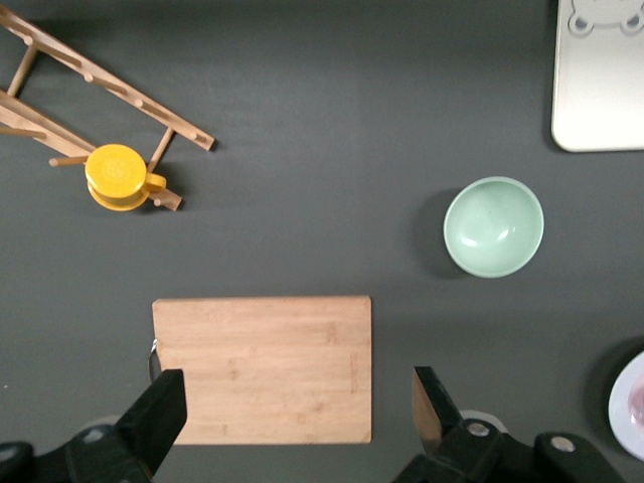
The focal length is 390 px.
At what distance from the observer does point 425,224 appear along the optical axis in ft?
1.907

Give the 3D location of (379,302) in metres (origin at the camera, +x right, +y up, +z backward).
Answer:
(0.084, -0.087, -0.598)

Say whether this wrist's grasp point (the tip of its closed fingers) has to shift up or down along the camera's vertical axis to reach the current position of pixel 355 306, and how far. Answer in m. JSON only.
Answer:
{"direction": "down", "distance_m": 0.029}

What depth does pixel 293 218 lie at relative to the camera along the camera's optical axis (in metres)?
0.582

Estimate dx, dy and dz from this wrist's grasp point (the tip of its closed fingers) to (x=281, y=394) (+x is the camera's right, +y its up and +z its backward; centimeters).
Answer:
(-5.8, -17.1, -44.5)

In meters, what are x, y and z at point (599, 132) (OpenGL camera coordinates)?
(0.396, 0.164, -0.558)

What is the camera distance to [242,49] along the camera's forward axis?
548 mm

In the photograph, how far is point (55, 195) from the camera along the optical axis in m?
0.581

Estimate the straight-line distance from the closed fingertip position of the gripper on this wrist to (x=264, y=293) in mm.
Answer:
442

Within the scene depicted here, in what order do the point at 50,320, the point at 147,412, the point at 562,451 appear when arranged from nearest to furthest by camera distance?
1. the point at 562,451
2. the point at 147,412
3. the point at 50,320

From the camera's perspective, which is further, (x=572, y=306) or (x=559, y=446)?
(x=572, y=306)

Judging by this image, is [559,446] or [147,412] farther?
[147,412]

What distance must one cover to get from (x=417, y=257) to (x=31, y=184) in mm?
588

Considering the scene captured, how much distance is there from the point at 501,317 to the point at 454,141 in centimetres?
27.8

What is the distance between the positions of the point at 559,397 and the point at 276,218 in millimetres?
533

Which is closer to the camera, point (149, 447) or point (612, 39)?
point (149, 447)

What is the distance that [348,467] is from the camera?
25.16 inches

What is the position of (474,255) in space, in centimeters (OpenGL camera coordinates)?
(21.7, -1.4, -56.5)

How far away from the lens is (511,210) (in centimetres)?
55.3

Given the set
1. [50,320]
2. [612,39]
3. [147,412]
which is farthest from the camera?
[50,320]

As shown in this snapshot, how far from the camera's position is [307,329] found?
1.940 feet

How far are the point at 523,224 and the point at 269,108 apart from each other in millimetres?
398

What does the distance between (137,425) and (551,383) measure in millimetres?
673

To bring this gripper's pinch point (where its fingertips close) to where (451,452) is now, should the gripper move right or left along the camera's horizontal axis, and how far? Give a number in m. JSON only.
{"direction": "right", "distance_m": 0.041}

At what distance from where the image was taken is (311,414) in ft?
2.015

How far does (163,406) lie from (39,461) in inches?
1.37

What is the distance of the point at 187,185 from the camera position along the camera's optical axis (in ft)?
1.891
